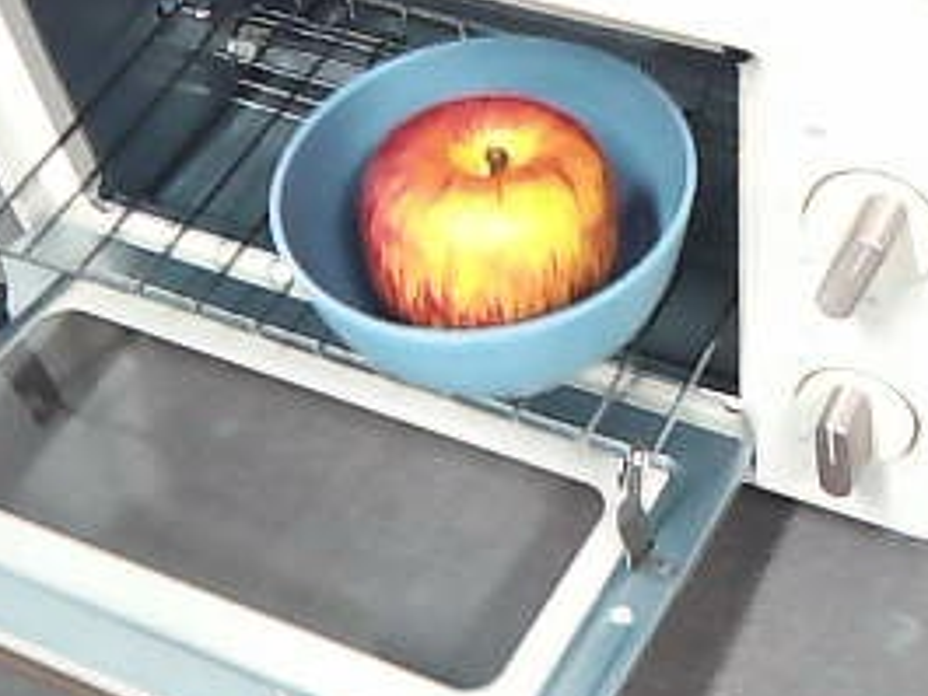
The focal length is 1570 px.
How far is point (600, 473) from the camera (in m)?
0.490
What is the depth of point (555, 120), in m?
0.437
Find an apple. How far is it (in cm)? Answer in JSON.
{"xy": [492, 208], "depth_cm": 42.2}
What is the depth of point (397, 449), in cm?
56.8
